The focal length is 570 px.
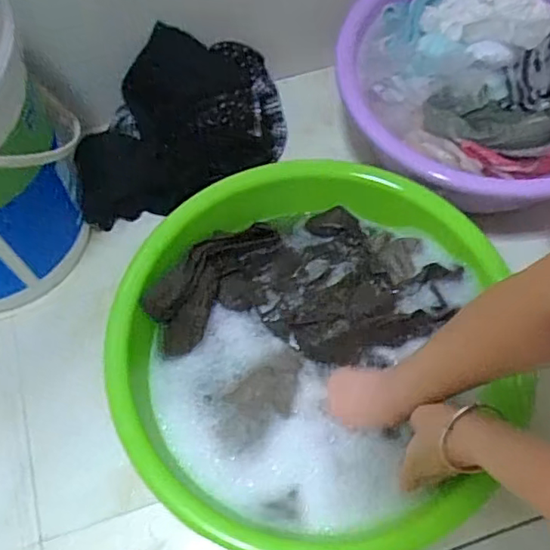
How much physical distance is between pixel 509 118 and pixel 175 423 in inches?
22.73

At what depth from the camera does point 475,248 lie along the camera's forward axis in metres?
0.650

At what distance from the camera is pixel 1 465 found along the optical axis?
0.696 meters

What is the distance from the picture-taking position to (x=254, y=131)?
84.8 cm

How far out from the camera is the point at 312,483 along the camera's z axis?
583 millimetres

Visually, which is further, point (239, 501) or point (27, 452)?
point (27, 452)

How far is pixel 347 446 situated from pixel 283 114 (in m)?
0.518

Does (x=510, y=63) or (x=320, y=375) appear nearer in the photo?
(x=320, y=375)

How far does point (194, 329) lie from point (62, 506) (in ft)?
0.871

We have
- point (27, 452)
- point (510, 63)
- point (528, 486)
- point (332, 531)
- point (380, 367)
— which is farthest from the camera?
point (510, 63)

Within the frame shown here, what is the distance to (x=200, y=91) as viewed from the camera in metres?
0.798

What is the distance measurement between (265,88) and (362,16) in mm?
172

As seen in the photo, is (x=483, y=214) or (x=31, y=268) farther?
(x=483, y=214)

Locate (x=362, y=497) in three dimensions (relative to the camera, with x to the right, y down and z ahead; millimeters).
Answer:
(88, 223, 572)

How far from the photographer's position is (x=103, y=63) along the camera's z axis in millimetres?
859

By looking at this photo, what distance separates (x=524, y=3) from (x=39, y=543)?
38.33 inches

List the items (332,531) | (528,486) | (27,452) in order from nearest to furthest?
(528,486)
(332,531)
(27,452)

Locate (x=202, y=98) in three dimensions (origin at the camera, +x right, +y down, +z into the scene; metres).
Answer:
(-0.102, -0.248, 0.802)

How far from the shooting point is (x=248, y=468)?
1.946 ft

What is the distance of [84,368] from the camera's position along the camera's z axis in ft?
2.507

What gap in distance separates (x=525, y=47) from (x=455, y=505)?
0.647 metres

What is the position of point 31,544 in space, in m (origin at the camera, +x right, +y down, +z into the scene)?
(-0.280, 0.309, 0.655)

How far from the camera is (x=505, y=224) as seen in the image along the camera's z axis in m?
0.811
